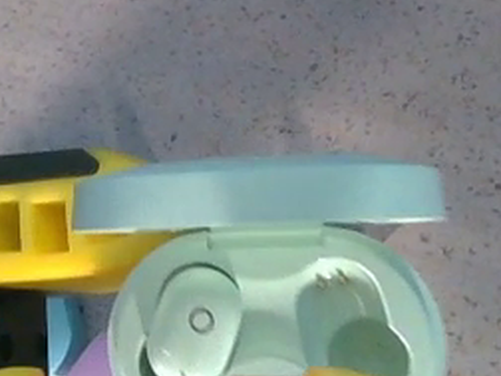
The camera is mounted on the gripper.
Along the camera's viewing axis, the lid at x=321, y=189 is 10.7 cm out.
